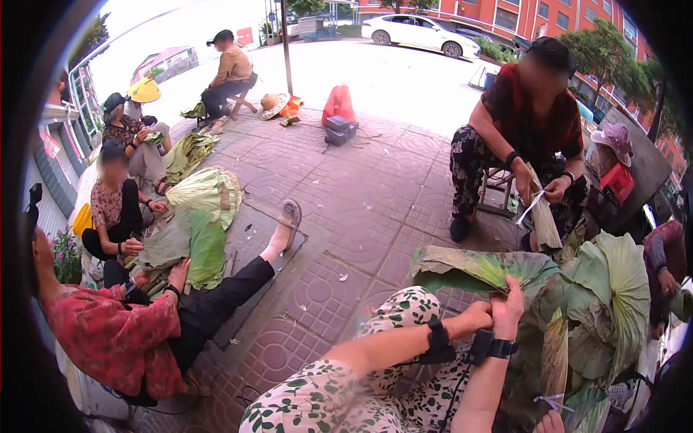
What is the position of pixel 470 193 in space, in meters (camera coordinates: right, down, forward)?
(0.484, -0.148, 0.912)

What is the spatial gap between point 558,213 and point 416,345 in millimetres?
977

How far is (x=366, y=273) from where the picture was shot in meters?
0.885

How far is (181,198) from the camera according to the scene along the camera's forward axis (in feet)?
2.849

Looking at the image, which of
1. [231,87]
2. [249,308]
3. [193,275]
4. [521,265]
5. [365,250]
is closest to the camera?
[521,265]

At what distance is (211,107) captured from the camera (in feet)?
5.681

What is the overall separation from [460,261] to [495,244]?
735 millimetres

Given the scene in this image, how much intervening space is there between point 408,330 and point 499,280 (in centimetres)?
22.8

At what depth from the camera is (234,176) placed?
121.0cm

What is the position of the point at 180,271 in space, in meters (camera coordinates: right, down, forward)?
(-0.663, 0.163, 0.598)

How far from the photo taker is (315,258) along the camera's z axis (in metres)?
0.924

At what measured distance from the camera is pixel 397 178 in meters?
1.285

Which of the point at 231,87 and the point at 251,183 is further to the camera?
the point at 231,87

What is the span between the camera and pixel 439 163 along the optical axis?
143.7cm

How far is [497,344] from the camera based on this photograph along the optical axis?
317 millimetres

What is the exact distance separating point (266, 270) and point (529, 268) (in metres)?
0.858

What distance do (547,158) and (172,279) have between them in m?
1.631

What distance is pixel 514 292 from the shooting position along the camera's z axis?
1.168 feet

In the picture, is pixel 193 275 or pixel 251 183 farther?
pixel 251 183

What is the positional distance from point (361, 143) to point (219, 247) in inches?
46.32

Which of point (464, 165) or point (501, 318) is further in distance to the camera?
point (464, 165)

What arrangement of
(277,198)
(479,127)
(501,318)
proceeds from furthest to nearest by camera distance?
(277,198) > (479,127) > (501,318)

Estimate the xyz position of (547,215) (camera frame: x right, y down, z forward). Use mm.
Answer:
(625, -40, 560)
